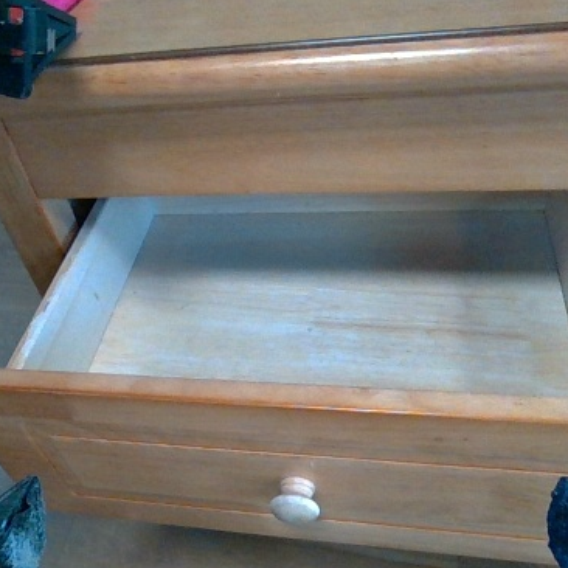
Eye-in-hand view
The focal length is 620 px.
For the fingers to line up with the round knob at pixel (294, 503), the hand should shift 2.2cm to the right.
For the fingers to line up with the drawer at pixel (326, 298), the hand should shift 6.0cm to the right.
In the camera picture, the jaws need to travel toward the round knob at pixel (294, 503) by going down.
